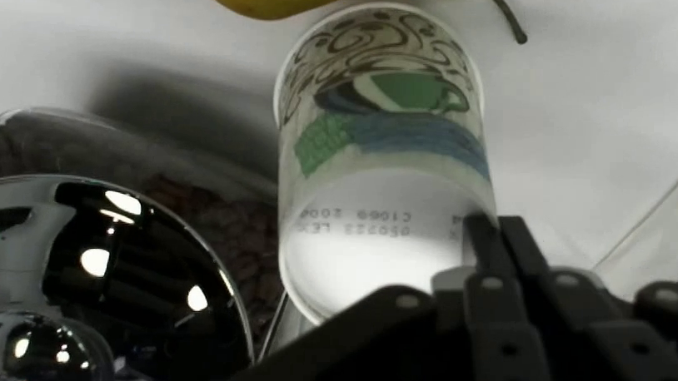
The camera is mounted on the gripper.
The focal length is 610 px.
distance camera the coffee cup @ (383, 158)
16.2 cm.
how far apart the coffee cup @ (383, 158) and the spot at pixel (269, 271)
9.5 cm.
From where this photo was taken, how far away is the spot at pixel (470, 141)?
17.8 cm.
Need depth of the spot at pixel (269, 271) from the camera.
24.0 cm.
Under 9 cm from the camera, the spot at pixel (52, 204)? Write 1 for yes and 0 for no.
0
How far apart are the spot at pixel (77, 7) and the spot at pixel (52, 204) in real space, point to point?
13.6 cm.
